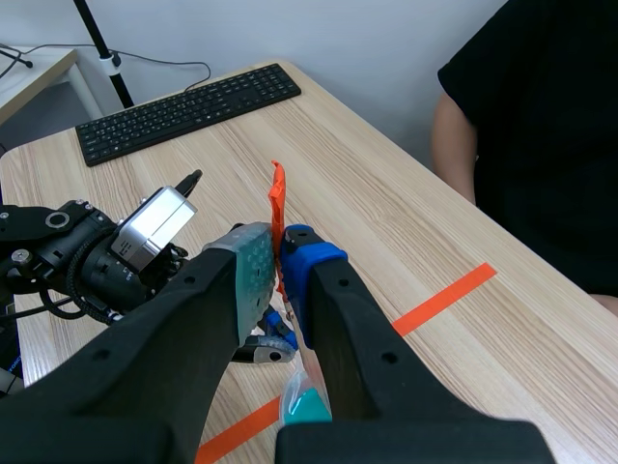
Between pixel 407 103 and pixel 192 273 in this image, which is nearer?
pixel 192 273

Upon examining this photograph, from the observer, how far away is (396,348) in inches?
2.75

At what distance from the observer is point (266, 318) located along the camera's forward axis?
27.3 centimetres

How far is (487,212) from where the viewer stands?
0.69 m

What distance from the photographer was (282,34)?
81.8cm

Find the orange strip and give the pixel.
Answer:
(277, 204)

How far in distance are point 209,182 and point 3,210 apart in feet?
1.11

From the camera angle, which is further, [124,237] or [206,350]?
[124,237]

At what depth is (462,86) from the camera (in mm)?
660

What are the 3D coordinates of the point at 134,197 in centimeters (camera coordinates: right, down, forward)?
(-28.5, -5.2, 59.5)

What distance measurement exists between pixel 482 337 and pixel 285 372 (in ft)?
0.74

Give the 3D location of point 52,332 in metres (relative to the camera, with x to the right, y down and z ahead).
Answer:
(-0.320, 0.124, 0.455)

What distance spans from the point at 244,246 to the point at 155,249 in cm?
13.1

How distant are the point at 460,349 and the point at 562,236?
30.9 cm

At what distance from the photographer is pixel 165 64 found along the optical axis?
3.027ft

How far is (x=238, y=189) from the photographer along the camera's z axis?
59.8 cm

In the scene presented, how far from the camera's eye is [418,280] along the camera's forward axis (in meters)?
0.48

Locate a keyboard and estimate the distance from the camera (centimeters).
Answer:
[189, 106], 72.4 centimeters

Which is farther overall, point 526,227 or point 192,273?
point 526,227
